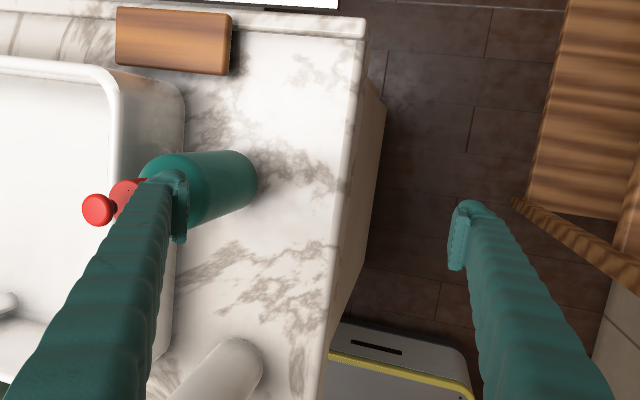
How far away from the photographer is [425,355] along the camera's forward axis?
1.08m

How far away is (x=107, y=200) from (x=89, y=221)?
0.75 inches

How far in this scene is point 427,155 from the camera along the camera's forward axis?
1.17 meters

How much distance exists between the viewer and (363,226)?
40.95 inches

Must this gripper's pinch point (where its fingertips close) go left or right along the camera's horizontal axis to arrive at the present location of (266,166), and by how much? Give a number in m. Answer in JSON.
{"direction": "left", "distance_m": 0.059}

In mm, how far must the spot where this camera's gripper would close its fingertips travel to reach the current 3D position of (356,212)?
535

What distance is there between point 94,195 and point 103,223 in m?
0.02

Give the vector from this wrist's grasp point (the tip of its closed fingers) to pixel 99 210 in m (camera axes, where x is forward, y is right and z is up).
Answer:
(-0.044, -0.142, 0.005)

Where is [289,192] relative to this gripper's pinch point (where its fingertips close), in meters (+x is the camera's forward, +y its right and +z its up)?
(0.137, -0.034, 0.019)

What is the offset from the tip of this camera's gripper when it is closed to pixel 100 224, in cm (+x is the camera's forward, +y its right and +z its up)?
(-4.2, -14.3, -0.5)

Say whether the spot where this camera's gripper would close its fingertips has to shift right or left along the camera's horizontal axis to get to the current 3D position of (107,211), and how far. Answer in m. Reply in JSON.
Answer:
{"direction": "left", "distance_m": 0.137}

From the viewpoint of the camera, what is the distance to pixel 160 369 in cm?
51.5

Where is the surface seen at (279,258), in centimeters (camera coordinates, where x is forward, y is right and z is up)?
(45.4, -4.6, -6.6)

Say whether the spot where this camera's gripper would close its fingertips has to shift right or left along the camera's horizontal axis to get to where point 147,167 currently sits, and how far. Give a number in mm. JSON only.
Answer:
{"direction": "left", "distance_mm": 142}

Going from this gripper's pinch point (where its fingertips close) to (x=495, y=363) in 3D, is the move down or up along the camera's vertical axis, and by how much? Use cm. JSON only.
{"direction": "down", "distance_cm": 3.8}

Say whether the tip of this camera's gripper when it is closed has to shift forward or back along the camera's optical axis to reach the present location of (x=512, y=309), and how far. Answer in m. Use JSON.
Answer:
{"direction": "back", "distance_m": 0.170}

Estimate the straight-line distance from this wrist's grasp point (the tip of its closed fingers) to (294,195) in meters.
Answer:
0.14

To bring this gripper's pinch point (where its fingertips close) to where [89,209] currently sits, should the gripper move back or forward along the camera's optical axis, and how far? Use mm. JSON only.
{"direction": "back", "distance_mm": 42}

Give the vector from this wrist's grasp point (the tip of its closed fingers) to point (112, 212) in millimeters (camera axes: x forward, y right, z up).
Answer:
(-42, -135, 3)

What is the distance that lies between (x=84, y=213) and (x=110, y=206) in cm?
1.9
